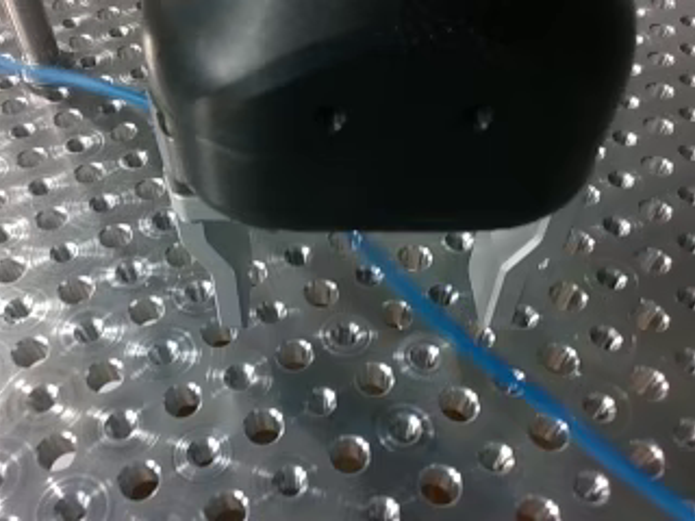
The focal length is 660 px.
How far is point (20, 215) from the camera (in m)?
0.188
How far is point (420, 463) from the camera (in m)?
0.143
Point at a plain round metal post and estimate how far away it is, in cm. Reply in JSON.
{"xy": [31, 33], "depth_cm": 21.5}
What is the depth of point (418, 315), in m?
0.167
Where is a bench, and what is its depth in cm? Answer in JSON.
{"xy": [11, 413], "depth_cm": 15.1}
